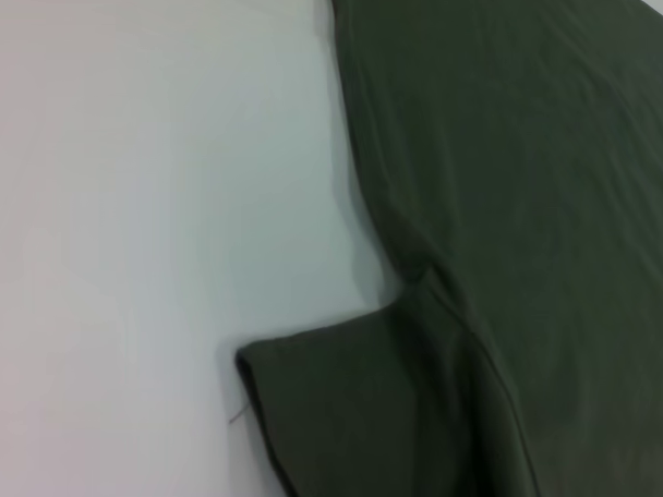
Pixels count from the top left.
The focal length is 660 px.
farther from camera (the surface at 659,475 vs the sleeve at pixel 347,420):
The surface at 659,475
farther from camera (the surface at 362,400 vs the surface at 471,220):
The surface at 471,220
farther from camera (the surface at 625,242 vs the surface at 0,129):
The surface at 625,242
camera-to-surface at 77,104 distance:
22.7 centimetres
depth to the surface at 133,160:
22.8 centimetres
